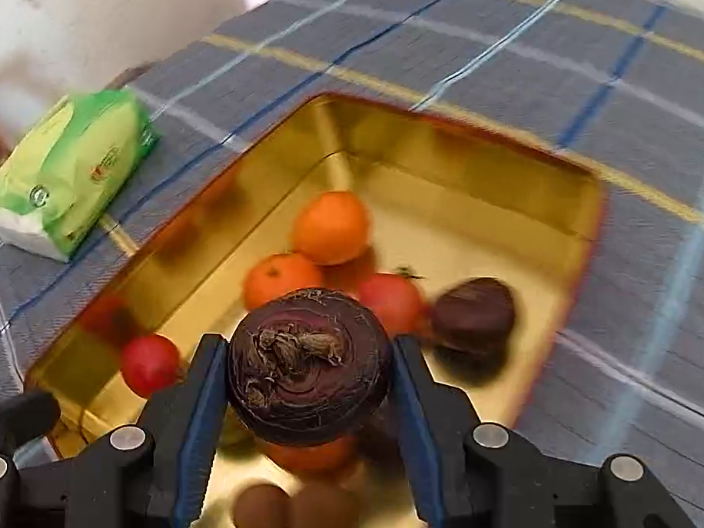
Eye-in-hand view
If you ran a tape measure from the lens to each object, which of the red tomato located at 149,357 or the dark brown round fruit located at 311,354 would give the smaller reading?
Options: the red tomato | the dark brown round fruit
the dark brown round fruit

A person faces the camera. To push the red tomato located at 149,357 toward the dark brown round fruit located at 311,354, which way should they slide it, their left or right?
Options: left | right
left

Turn the picture a quarter turn counterclockwise: would the dark brown round fruit located at 311,354 be below or above the red tomato located at 149,357?
Options: below | above
above

